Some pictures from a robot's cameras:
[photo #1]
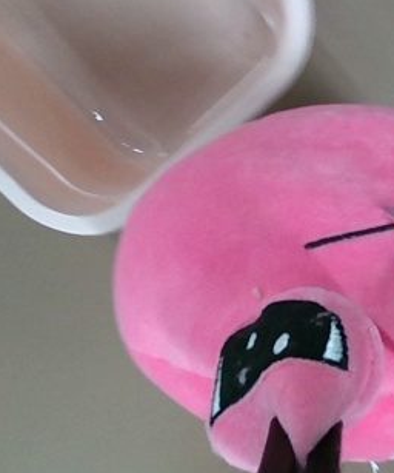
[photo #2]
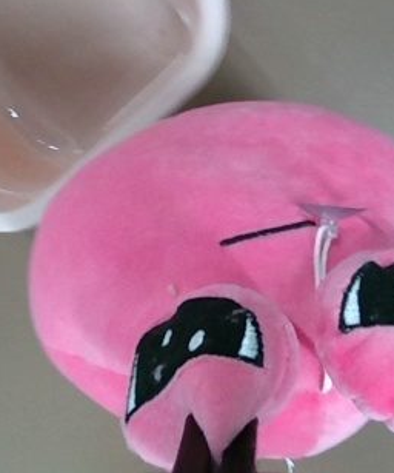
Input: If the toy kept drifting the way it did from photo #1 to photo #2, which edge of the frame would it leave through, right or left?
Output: left
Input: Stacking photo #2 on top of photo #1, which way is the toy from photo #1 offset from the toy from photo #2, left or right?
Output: right
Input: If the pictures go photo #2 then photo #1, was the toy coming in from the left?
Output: yes
